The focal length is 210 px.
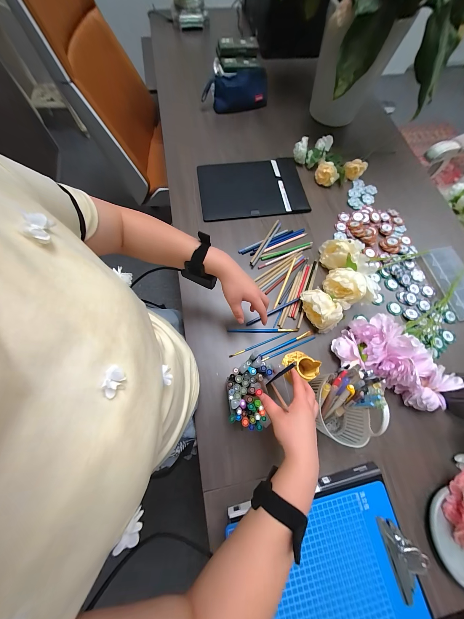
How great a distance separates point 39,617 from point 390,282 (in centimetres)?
75.7

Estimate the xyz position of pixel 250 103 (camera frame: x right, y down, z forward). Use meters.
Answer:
(0.073, -0.798, 0.826)

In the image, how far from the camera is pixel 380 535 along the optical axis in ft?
1.27

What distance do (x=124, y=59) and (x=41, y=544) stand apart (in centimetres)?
138.0

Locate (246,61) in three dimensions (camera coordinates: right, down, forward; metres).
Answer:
(0.056, -0.962, 0.825)

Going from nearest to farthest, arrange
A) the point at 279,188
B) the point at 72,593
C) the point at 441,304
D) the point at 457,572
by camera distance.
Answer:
the point at 72,593 → the point at 457,572 → the point at 441,304 → the point at 279,188

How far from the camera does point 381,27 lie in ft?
1.67

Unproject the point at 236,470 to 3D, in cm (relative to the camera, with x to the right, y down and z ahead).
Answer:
(0.9, 32.4, 42.9)

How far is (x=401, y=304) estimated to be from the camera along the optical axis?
568 mm

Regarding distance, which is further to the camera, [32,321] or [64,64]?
[64,64]

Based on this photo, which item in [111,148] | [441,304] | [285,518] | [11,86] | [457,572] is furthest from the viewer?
[11,86]

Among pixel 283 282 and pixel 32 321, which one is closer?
pixel 32 321

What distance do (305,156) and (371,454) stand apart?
33.56 inches

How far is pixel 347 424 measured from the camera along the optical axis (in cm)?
45.2

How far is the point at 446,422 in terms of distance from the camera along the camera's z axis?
1.536ft

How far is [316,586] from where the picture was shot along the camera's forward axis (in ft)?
1.19

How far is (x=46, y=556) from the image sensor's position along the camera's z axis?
12.1cm

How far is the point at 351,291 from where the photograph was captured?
500 mm

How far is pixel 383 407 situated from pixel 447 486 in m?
0.26

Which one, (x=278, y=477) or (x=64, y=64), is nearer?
(x=278, y=477)

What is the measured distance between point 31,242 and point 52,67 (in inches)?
31.95

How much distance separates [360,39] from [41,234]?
33.61 inches

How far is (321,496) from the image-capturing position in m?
0.40
